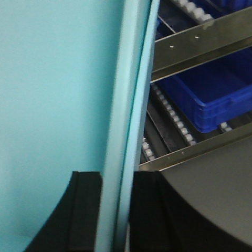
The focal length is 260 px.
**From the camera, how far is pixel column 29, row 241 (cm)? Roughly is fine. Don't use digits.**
Twenty centimetres

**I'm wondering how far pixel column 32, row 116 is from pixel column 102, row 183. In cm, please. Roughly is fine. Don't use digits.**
Eleven centimetres

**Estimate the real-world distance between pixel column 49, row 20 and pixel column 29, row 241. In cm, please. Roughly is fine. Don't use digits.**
Sixteen centimetres

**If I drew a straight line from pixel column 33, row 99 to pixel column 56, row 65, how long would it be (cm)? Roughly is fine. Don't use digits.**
Three centimetres

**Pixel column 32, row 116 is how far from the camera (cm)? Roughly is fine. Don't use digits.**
Eighteen centimetres

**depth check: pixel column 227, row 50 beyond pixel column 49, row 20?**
Yes

